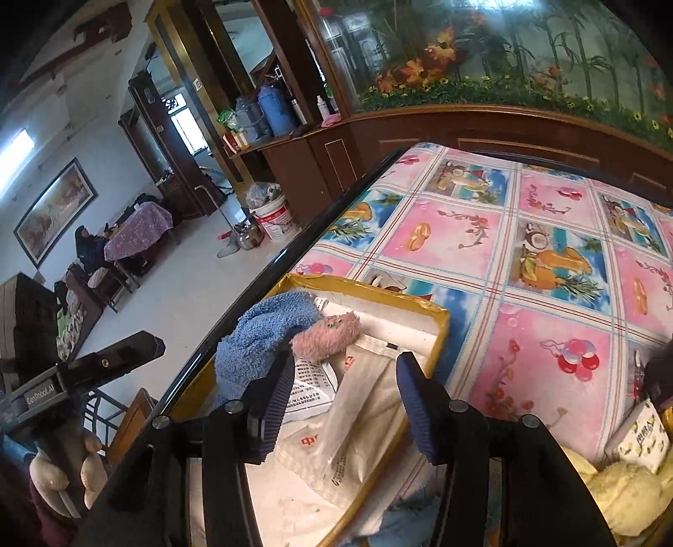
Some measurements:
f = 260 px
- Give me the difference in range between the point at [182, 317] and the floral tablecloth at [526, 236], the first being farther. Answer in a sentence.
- The point at [182, 317] sits 58.7 inches further back.
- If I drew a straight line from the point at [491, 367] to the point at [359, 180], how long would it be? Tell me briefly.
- About 16.0 inches, straight-line.
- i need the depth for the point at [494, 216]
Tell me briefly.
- 11.4 inches or so.
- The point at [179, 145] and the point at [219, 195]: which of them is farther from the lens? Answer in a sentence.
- The point at [219, 195] is further.
